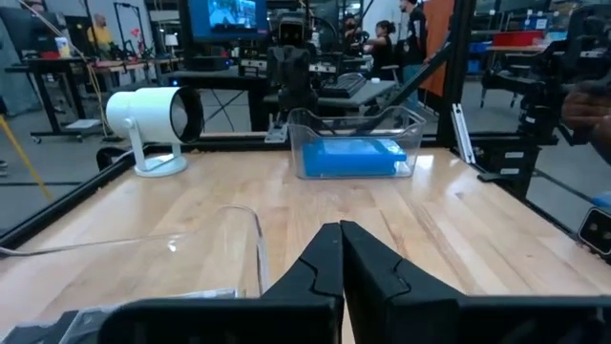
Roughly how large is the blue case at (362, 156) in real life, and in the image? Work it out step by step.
Real span ≈ 20.4 cm
Opposite edges: (303, 158), (407, 156)
Span in pixels = √((407 − 303)² + (158 − 156)²) = 104 px
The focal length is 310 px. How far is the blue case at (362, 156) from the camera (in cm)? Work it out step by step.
Distance from the camera = focal length × real span / span in pixels = 310 × 20.4 / 104 = 60.8 cm
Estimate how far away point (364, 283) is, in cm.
7.5
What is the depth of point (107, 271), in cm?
36.7
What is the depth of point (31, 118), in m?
4.124
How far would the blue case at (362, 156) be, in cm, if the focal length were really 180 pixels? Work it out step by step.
Distance from the camera = focal length × real span / span in pixels = 180 × 20.4 / 104 = 35.3 cm
